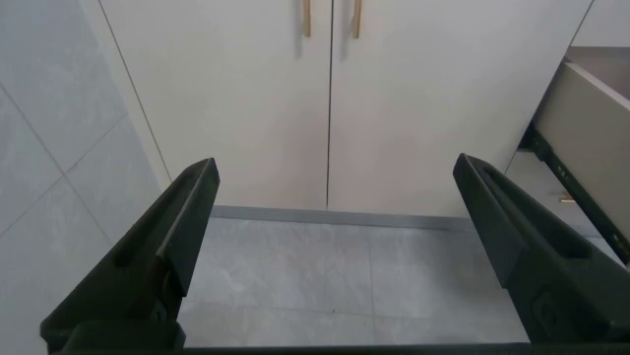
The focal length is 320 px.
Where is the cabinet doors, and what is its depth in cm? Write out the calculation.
Location: (325, 99)
Opposite edges: (142, 105), (328, 105)
Apparent span = 328 - 142 = 186 px
True span ≈ 41.2 cm
Depth = focal length × true span / apparent span = 320 × 41.2 / 186 = 70.9 cm
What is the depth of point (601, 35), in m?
0.542
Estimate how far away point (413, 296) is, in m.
0.838
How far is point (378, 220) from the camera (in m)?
0.991
